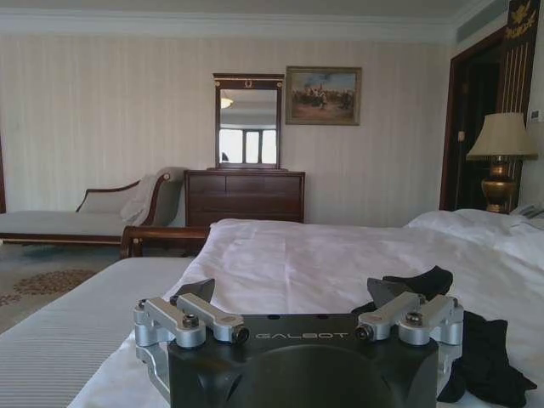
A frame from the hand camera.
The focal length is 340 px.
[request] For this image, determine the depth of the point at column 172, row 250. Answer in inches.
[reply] 139.8 inches
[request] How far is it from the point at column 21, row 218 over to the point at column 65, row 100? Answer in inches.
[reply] 52.2 inches
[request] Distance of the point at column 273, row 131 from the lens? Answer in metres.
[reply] 3.569 metres
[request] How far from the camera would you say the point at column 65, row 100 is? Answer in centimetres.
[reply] 353.5 centimetres
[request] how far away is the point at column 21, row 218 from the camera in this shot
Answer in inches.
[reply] 122.1 inches
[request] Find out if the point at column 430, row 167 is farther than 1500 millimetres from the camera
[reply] Yes
